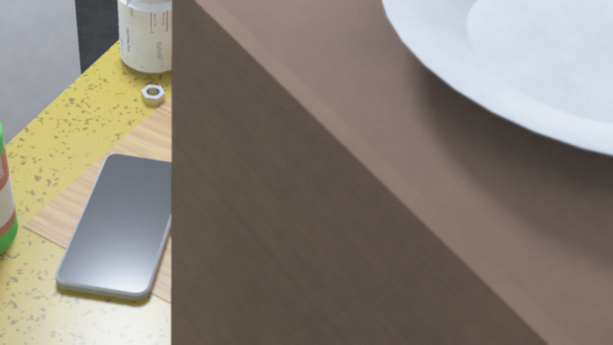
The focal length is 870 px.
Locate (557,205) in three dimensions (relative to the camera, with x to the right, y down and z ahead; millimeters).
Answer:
(86, 11, 296)

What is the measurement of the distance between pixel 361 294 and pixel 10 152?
0.50m

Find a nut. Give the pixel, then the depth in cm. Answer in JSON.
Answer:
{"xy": [152, 96], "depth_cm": 80.3}

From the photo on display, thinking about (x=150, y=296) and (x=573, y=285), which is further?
(x=150, y=296)

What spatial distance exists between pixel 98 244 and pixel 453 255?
17.45 inches

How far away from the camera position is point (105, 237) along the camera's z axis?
0.67 meters

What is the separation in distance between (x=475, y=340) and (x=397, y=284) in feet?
0.12

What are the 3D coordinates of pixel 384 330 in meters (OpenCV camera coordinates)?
(0.029, 0.059, 0.327)

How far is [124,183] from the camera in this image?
0.72 metres

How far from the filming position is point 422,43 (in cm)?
32.8

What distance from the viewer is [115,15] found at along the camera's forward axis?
2.17m

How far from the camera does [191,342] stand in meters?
0.52

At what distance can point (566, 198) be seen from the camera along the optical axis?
0.30 m

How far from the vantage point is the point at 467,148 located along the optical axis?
12.33 inches

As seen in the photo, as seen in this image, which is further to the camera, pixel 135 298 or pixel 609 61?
pixel 135 298

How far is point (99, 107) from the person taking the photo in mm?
798

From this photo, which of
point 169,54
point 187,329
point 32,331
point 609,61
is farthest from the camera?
point 169,54

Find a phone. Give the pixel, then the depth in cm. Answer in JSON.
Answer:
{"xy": [120, 230], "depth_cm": 68.0}

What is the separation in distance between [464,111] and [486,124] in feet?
0.03
